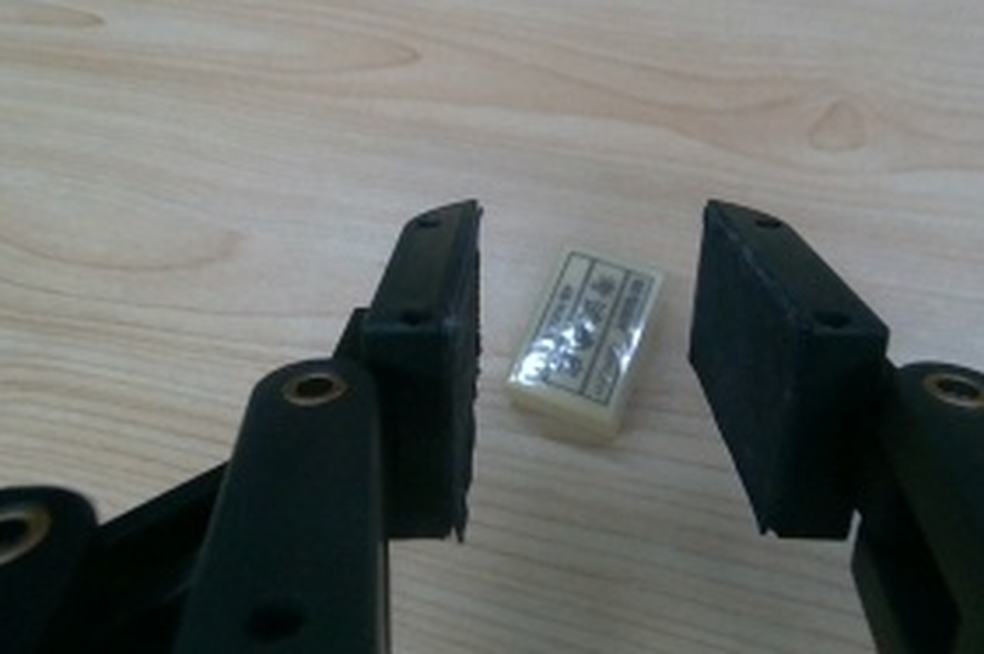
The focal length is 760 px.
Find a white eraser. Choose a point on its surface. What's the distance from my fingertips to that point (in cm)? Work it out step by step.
Where the fingertips would meet: at (573, 277), depth ≈ 11.2 cm
White eraser: at (579, 351), depth ≈ 14.3 cm
Ahead = object depth - fingertip depth = 14.3 - 11.2 = 3.1 cm
Right of the fingertips ≈ 0.4 cm
Down from the fingertips ≈ 1.6 cm
Distance = √(ahead² + right² + down²) = √(3.1² + 0.4² + 1.6²) = 3.5 cm
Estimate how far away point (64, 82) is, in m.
0.210
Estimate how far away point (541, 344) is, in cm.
14.5
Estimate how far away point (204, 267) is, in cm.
17.6
